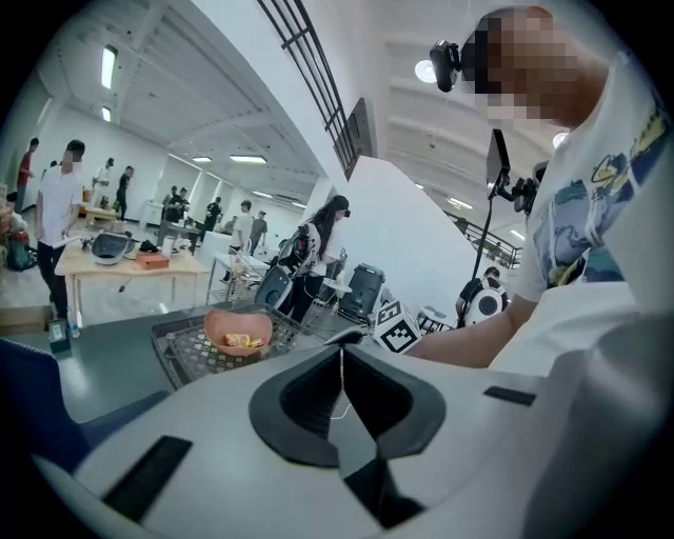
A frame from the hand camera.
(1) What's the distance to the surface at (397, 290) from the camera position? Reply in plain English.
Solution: The surface at (397, 290) lies at roughly 3.29 m from the camera.
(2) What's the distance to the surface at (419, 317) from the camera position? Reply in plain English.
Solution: From where the picture was taken, the surface at (419, 317) is about 2.79 m away.
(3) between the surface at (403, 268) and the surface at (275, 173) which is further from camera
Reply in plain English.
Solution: Depth comparison of the surface at (403, 268) and the surface at (275, 173): the farther is the surface at (275, 173).
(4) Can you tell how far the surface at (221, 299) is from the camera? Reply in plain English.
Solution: The picture puts the surface at (221, 299) at a depth of 2.01 m.
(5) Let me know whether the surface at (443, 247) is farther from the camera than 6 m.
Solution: no
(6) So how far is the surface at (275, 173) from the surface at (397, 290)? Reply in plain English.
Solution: Measured in 3D, the distance from the surface at (275, 173) to the surface at (397, 290) is 4.43 m.
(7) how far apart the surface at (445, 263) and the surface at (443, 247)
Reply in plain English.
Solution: The distance separating the surface at (445, 263) and the surface at (443, 247) is roughly 0.35 m.
